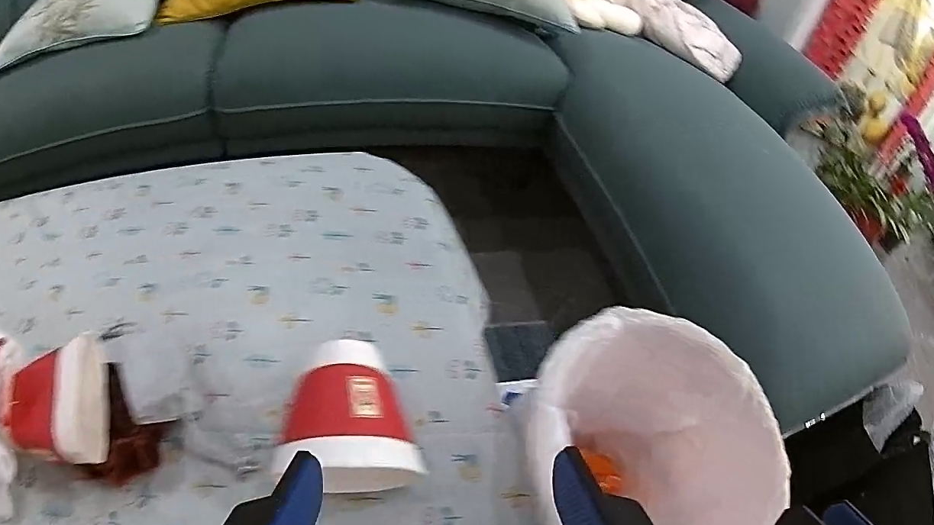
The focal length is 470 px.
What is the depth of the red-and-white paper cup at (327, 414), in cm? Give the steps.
Real size ≈ 8.0 cm
Endpoints: (309, 368), (359, 493)
Size in the image = sqrt((359 - 309)^2 + (493 - 368)^2) = 135 px
Distance from the camera = focal length * real size / size in the image = 470 * 8.0 / 135 = 27.9 cm
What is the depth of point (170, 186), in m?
0.39
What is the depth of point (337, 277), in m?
0.36
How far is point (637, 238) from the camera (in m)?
0.68
